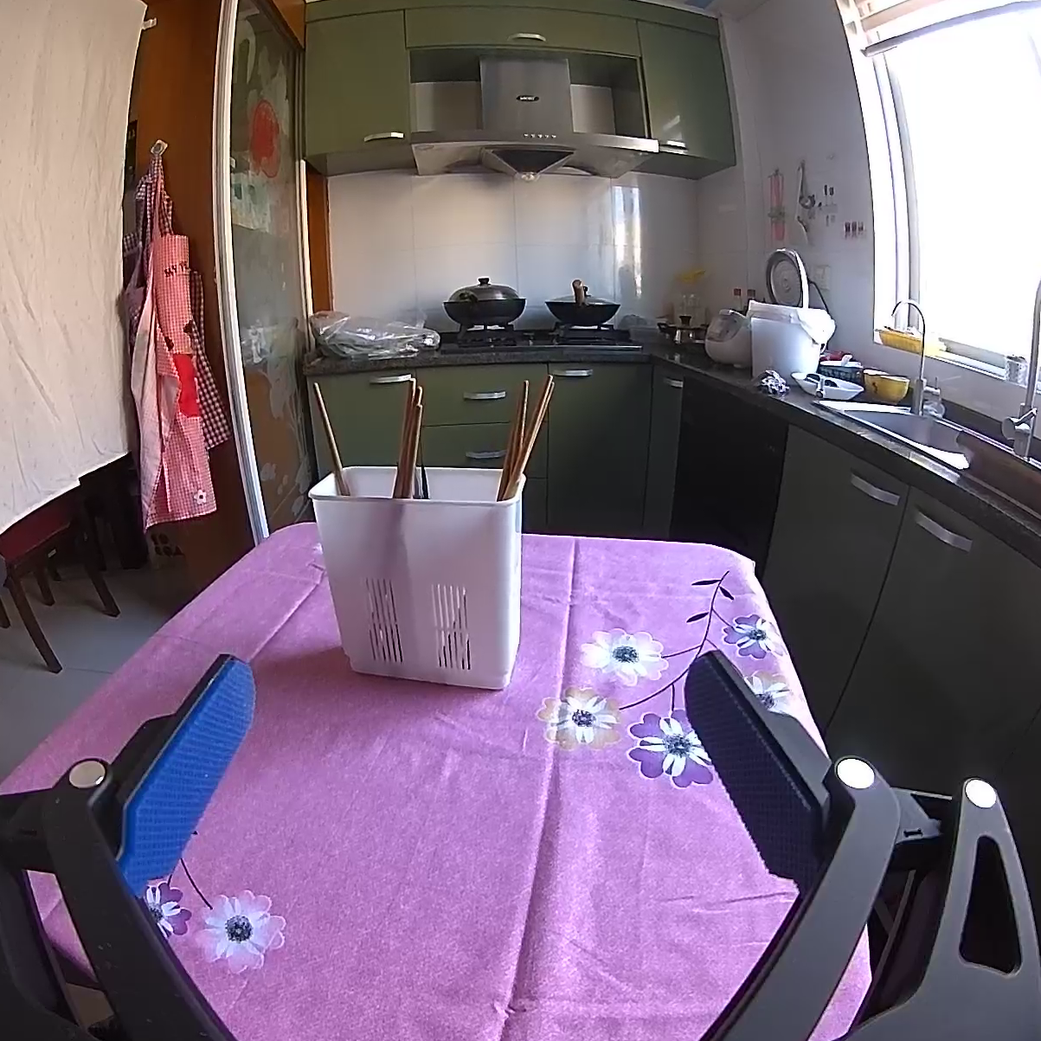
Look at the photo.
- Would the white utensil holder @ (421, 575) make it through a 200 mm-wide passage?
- yes
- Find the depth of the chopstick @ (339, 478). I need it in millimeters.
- 396 mm
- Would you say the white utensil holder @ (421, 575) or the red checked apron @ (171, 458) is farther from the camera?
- the red checked apron
